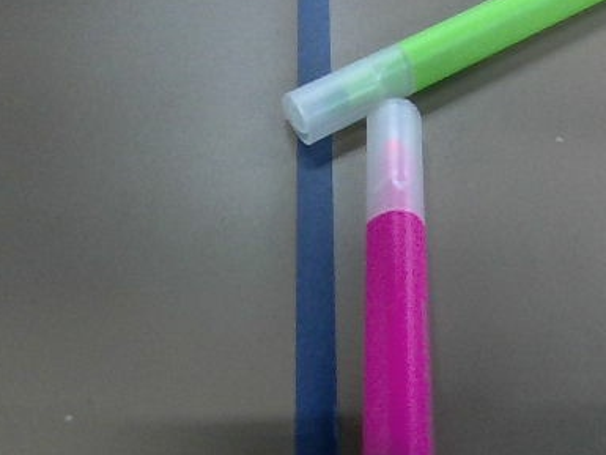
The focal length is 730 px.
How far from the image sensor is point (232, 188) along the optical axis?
0.671 ft

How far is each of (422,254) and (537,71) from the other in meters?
0.079

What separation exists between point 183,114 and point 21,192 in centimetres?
5.0

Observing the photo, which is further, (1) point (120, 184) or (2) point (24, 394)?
(1) point (120, 184)

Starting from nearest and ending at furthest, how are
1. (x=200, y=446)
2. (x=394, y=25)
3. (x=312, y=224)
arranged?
(x=200, y=446) → (x=312, y=224) → (x=394, y=25)

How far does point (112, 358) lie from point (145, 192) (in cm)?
4.8

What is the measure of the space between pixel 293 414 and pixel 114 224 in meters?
0.072

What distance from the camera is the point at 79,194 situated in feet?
0.673

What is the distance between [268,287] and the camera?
190mm

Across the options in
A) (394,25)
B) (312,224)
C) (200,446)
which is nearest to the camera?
(200,446)

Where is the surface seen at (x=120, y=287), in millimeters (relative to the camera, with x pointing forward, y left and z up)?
(191, 47, -15)

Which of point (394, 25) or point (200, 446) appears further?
point (394, 25)

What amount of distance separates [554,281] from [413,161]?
0.049 metres

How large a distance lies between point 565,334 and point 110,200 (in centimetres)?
12.6

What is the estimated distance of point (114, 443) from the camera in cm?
17.2

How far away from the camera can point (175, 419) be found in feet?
0.570

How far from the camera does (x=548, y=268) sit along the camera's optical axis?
7.47 inches

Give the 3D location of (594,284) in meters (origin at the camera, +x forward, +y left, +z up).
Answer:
(0.187, -0.076, -0.015)

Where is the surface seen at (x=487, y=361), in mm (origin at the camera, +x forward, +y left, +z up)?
(178, -46, -33)

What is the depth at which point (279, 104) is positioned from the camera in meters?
0.218

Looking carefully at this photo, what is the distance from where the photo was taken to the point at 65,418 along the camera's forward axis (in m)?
0.175

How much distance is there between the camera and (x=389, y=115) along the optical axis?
0.203 metres

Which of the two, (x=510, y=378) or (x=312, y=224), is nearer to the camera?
(x=510, y=378)
